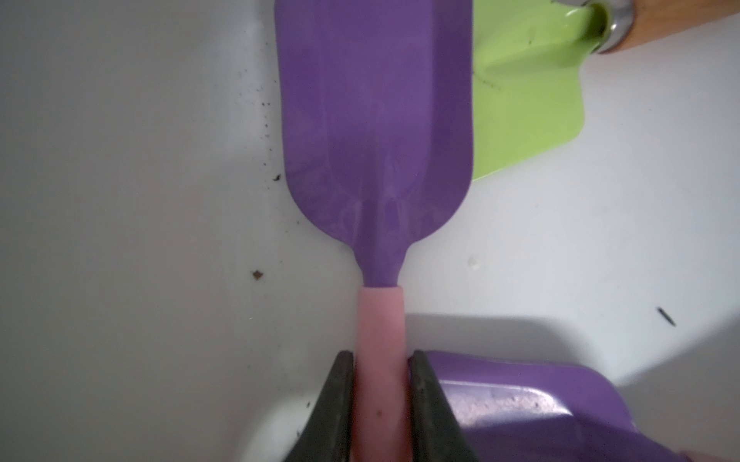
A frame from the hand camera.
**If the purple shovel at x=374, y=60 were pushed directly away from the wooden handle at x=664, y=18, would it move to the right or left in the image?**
Left.

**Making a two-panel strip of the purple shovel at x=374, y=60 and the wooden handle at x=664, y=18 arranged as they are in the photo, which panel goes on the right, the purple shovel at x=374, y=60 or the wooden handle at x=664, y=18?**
The wooden handle.

